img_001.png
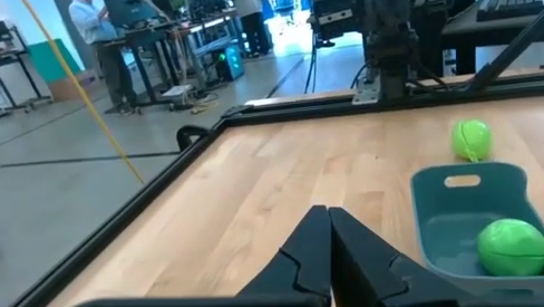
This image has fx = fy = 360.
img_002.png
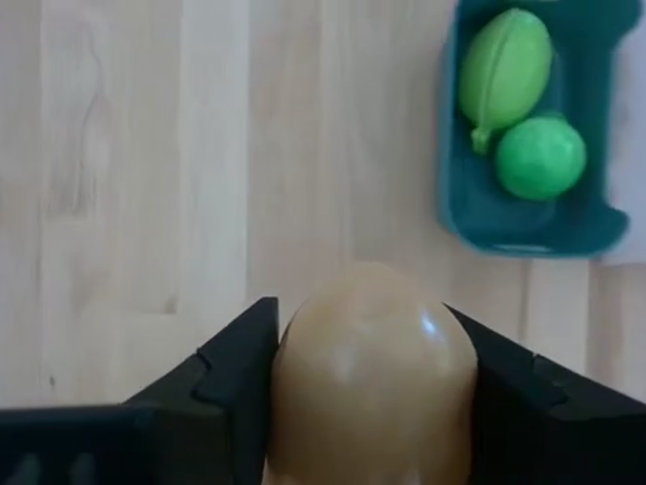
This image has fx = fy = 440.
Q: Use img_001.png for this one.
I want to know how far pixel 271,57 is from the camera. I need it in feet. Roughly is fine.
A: Around 17 ft
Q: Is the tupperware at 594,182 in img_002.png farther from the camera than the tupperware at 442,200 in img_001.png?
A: No
